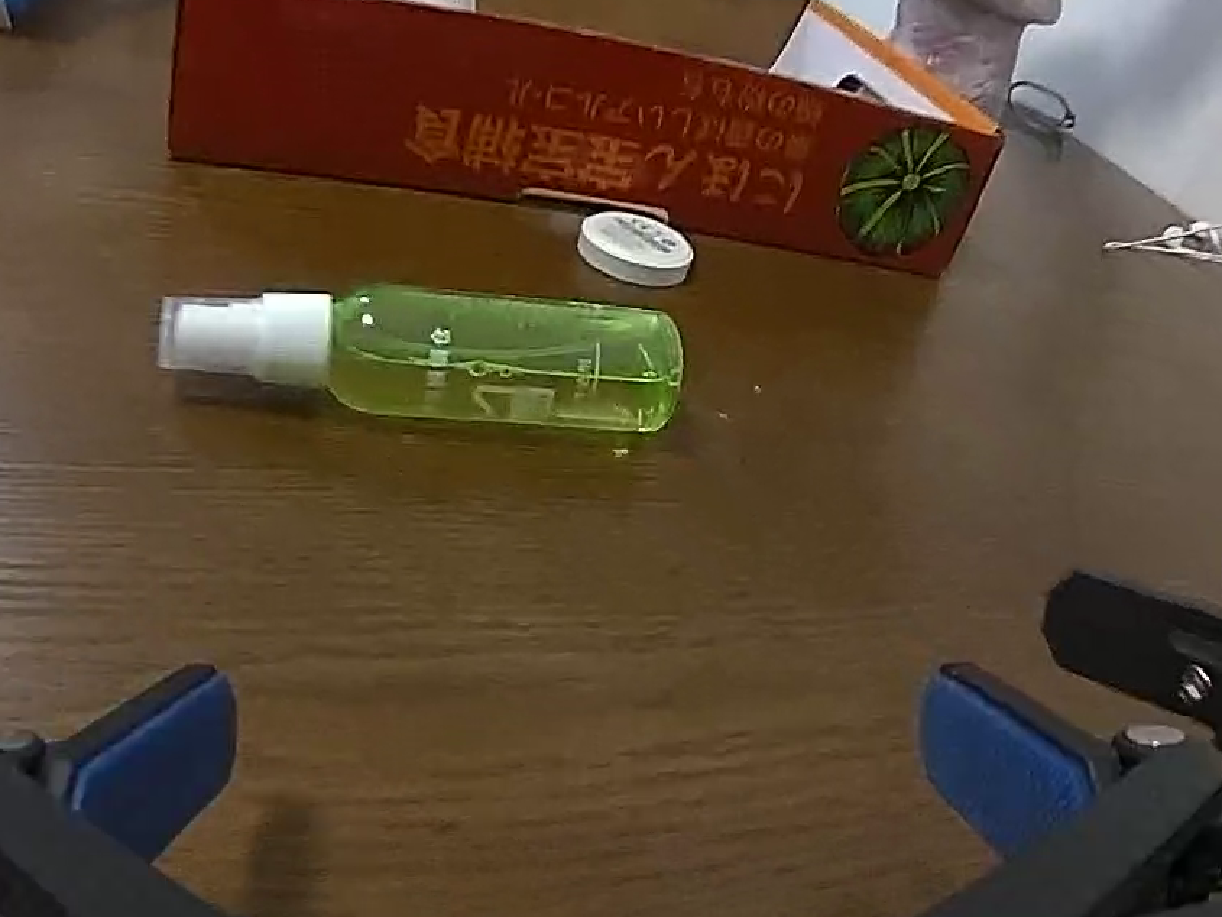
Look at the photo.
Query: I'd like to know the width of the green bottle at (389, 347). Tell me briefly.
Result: 0.030 m or so.
